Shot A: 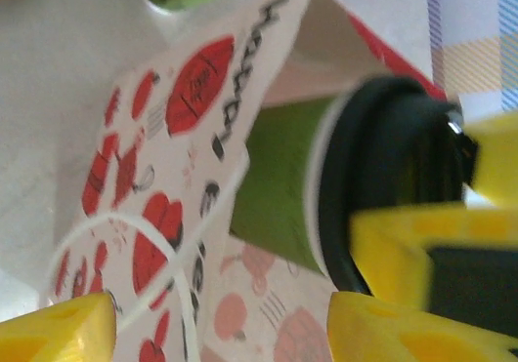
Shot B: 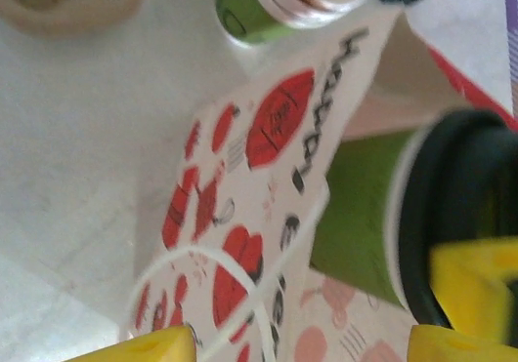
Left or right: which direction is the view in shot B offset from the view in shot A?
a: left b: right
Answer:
a
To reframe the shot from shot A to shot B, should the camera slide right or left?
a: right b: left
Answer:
b
